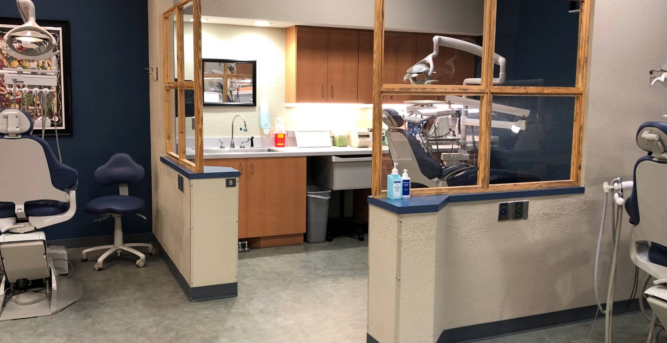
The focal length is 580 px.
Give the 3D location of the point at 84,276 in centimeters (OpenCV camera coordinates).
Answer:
(-188, 80, 442)

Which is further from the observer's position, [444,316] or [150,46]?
[150,46]

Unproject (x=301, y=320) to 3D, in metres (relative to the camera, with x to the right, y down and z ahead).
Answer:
(-0.20, 0.93, 3.64)

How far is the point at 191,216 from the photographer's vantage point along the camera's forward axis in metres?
3.84

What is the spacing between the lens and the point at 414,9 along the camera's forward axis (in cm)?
571

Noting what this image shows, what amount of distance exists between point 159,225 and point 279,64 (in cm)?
194

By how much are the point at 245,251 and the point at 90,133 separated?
1718 millimetres

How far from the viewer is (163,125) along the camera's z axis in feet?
15.6

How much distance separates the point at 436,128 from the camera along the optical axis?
335 cm

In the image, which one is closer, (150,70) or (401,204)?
(401,204)

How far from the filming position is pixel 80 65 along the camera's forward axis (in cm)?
504

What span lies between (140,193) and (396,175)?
128 inches

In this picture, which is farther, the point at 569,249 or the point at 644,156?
the point at 569,249

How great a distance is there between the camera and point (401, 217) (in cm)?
279

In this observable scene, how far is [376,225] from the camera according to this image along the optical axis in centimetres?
297

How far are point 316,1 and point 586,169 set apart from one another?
9.80ft

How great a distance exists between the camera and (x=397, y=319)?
2.87 meters

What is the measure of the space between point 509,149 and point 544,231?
522 millimetres

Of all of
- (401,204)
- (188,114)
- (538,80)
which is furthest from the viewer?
(188,114)

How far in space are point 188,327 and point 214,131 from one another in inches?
98.5

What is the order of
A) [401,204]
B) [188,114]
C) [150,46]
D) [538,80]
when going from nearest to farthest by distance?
[401,204] < [538,80] < [188,114] < [150,46]

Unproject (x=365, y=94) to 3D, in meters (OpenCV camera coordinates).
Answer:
(0.32, -0.77, 5.83)

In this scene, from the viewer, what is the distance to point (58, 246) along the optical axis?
16.4 ft
